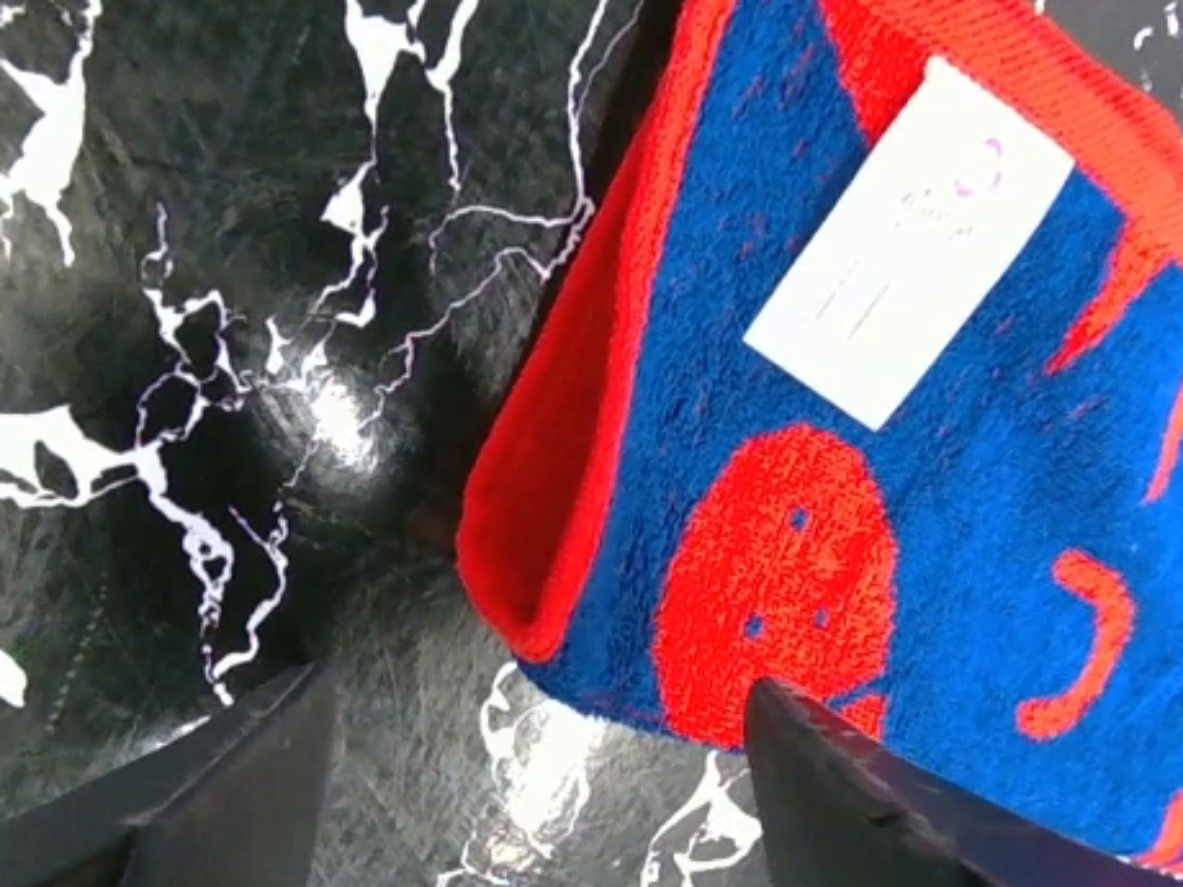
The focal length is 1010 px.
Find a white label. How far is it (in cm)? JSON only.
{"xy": [955, 186], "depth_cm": 15.2}
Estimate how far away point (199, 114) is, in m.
0.124
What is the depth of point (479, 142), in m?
0.138
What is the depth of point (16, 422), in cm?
12.9
